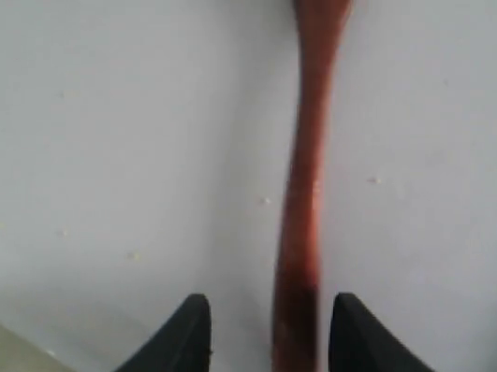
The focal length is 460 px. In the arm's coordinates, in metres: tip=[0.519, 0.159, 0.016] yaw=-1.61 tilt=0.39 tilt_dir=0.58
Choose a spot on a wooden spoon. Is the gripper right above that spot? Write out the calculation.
Wooden spoon: at (319, 18)
Where the gripper would land: (278, 316)
Error right in the picture ≈ 0.008 m
Error up in the picture ≈ 0.085 m
Picture right, in the arm's axes = (cos(yaw), sin(yaw)) = (cos(-1.61), sin(-1.61)) = (-0.039, -0.999)
Picture up, in the arm's axes = (-sin(yaw), cos(yaw)) = (0.999, -0.039)
Move = error right · picture right + error up · picture up = 0.008 · (-0.039, -0.999) + 0.085 · (0.999, -0.039) = (0.085, -0.011) m
Target = tip + move = (0.519, 0.159) + (0.085, -0.011) = (0.604, 0.148) m
Length of the move = √(0.085² + (-0.011)²) = 0.086 m
Lined up (within 0.02 m)? 0.086 ≥ 0.02, so no
